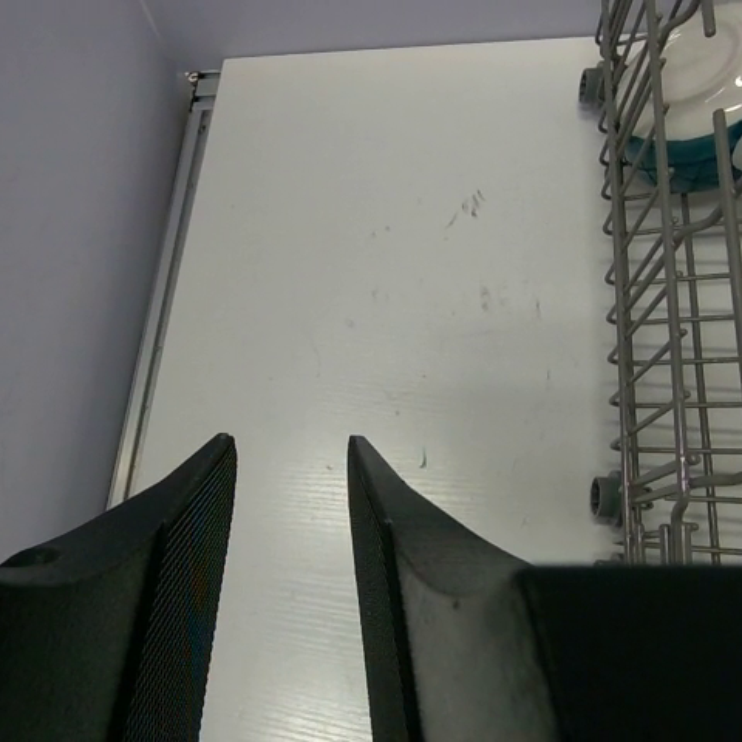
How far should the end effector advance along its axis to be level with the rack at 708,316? roughly 208mm
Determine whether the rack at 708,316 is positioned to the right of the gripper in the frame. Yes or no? yes
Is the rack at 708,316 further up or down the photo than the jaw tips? up
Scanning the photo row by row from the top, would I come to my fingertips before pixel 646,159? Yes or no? no
